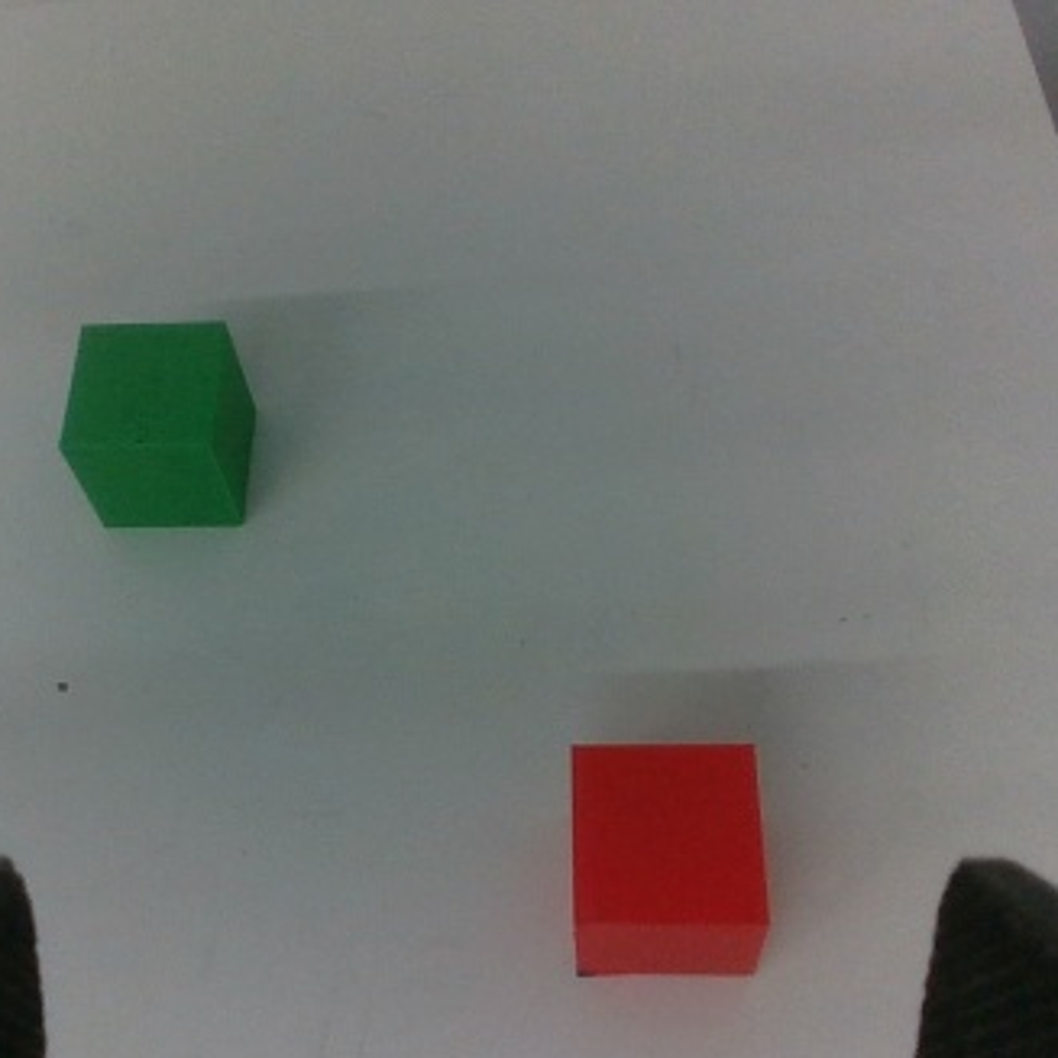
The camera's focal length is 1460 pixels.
From the camera's perspective, is 'to the left of the green cube at x=156, y=425' a wrong description of where the red cube at x=671, y=855 is?
[1] yes [2] no
[1] yes
Split the photo with one vertical cut so the red cube at x=671, y=855 and the green cube at x=156, y=425 land in different parts: is the green cube at x=156, y=425 in the right or left part?
[1] right [2] left
[2] left
If the image were displayed upside down on a monitor, which of the green cube at x=156, y=425 or the red cube at x=671, y=855 would a viewer see further down the screen?
[1] the green cube [2] the red cube
[1] the green cube
